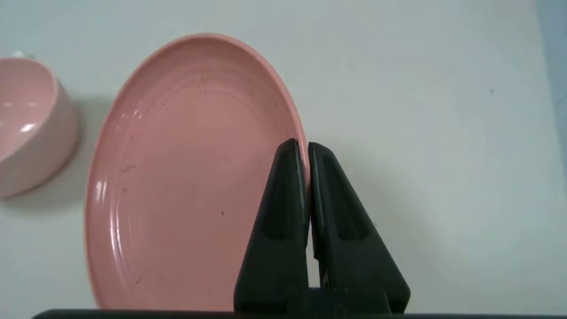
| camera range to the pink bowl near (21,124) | 31.8 centimeters. |
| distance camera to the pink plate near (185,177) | 17.8 centimeters. |
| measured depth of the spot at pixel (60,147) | 27.7 centimeters. |
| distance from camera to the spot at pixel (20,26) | 48.6 centimeters. |
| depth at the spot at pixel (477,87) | 31.0 centimeters. |
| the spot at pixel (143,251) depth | 18.4 centimeters. |
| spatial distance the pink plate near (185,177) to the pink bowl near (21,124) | 27.0 centimeters. |
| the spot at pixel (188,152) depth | 17.9 centimeters. |
